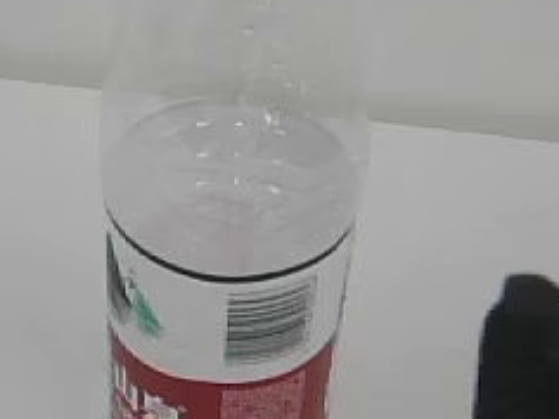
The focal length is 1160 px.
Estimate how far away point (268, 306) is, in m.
0.268
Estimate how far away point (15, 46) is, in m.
0.537
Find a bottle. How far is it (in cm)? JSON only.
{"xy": [233, 155], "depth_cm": 25.1}
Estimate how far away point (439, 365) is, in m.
0.401
